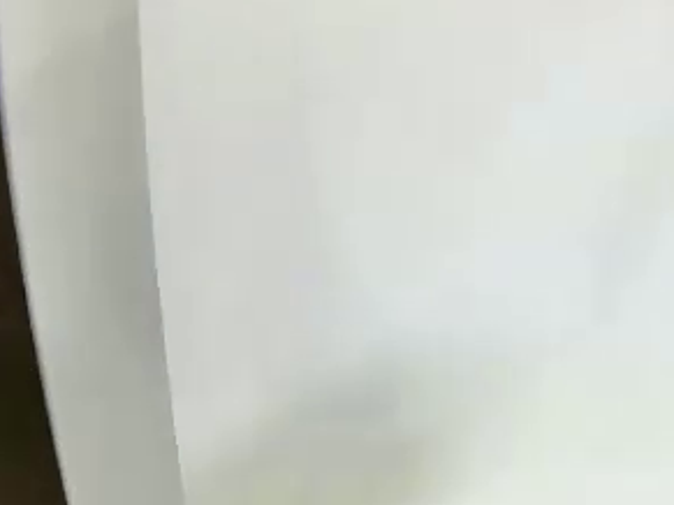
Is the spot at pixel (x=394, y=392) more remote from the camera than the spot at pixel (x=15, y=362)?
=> Yes
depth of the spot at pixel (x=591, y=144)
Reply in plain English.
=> Looking through the camera, the spot at pixel (x=591, y=144) is about 17.2 cm away.
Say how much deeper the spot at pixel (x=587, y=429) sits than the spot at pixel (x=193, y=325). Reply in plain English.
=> Along the viewing axis, the spot at pixel (x=587, y=429) lies beyond the spot at pixel (x=193, y=325) by 4.1 cm.
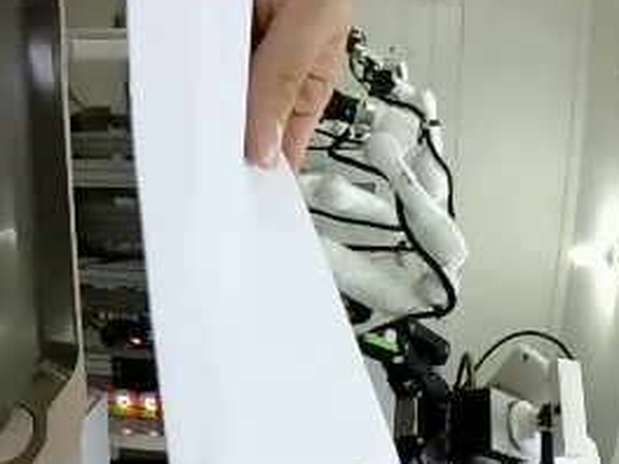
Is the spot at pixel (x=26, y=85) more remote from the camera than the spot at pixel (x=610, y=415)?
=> No
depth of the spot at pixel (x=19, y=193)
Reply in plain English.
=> Looking through the camera, the spot at pixel (x=19, y=193) is about 69.5 cm away.
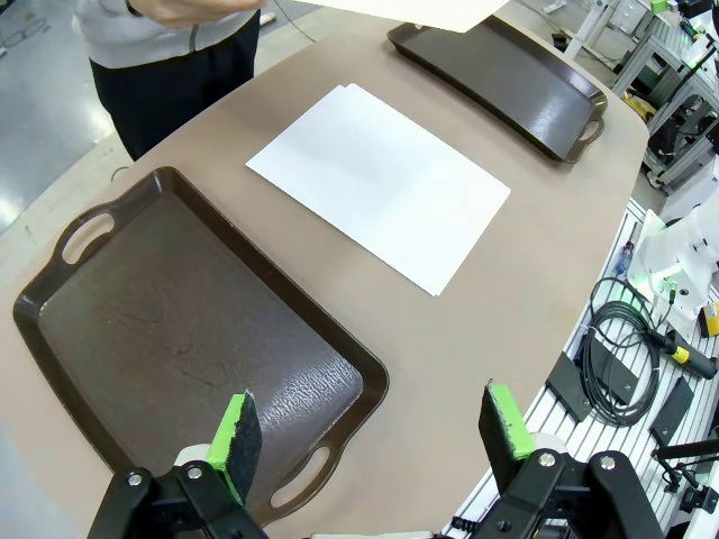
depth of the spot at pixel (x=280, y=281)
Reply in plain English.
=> Looking through the camera, the spot at pixel (x=280, y=281) is about 43.7 cm away.
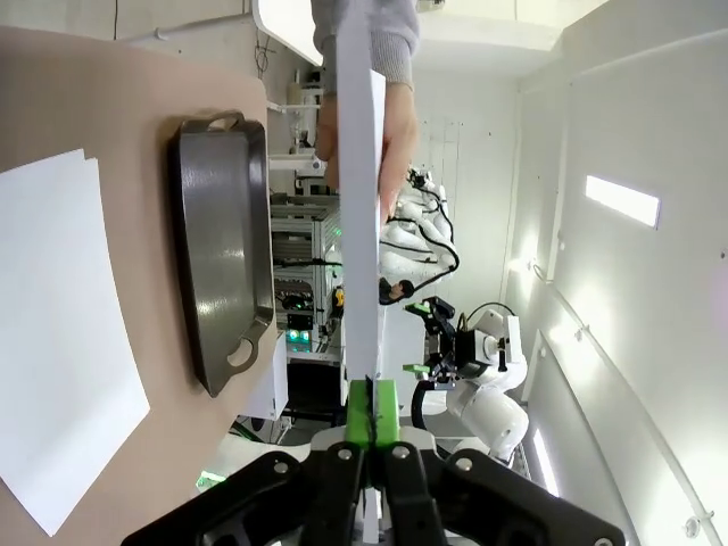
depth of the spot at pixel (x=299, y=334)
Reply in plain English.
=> Looking through the camera, the spot at pixel (x=299, y=334) is about 287.0 cm away.
